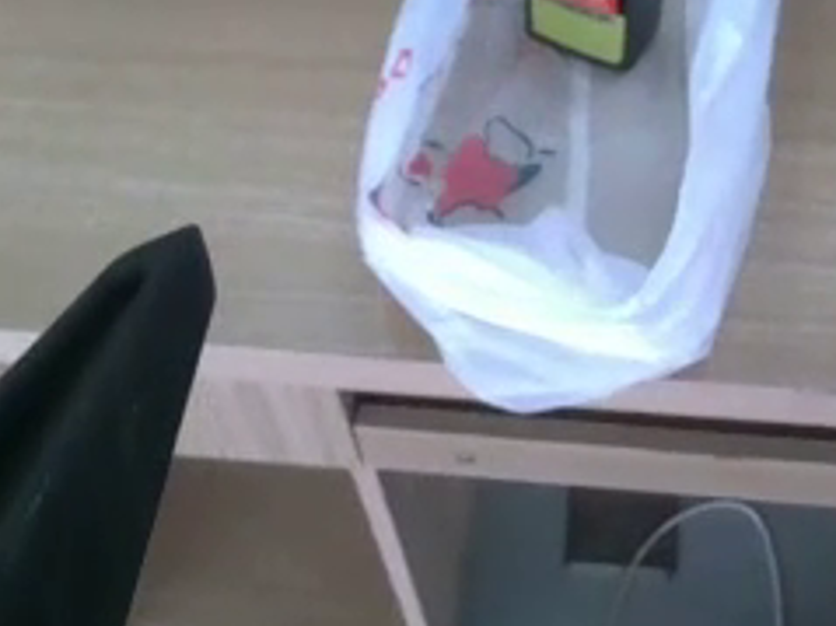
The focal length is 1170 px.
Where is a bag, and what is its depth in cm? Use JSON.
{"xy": [557, 169], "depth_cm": 53.8}
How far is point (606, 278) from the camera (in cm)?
41.5
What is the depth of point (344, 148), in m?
0.553
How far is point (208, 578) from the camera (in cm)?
104.9
